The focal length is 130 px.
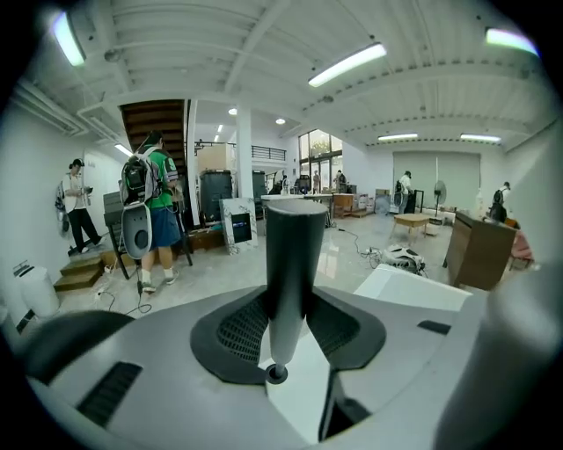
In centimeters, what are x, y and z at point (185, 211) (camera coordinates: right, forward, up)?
(-183.1, 211.9, 22.5)

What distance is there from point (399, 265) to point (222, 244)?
2.569 meters

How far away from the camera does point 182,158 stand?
8.589 feet

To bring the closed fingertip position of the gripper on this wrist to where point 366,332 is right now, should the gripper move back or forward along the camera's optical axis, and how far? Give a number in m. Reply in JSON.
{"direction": "back", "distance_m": 0.068}

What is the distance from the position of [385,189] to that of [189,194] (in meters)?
6.483

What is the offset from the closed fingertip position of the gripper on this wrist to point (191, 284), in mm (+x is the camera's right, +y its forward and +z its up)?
(-1017, 1086, -610)

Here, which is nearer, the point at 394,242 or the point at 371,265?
the point at 371,265

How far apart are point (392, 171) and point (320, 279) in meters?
5.787

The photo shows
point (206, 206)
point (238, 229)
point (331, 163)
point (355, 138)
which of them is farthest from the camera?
point (331, 163)

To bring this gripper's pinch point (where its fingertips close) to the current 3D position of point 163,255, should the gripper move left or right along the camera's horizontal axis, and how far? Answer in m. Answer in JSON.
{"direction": "left", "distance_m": 1.279}

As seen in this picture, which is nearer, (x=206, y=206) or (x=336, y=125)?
(x=206, y=206)

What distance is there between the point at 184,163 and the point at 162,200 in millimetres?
2502

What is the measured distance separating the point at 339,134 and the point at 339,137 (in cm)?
12.5

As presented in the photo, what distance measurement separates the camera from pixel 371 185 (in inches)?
200.99

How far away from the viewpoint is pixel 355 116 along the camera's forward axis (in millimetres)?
2659

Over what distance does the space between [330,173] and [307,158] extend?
1616 millimetres

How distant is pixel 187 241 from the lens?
185.0cm

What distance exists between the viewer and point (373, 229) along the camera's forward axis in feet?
9.475

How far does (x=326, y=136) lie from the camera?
583.0cm

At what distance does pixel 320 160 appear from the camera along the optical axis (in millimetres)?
6386

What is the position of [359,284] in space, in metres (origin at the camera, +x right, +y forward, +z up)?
(0.781, 1.206, -0.636)

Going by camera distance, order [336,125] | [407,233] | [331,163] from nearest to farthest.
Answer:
1. [407,233]
2. [336,125]
3. [331,163]

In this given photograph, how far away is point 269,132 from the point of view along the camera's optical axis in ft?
22.045

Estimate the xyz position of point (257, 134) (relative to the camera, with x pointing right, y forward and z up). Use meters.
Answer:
(-1.505, 6.516, 5.009)

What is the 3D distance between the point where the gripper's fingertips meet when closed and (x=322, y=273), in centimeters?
149.7

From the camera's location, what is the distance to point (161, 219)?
3.442 ft
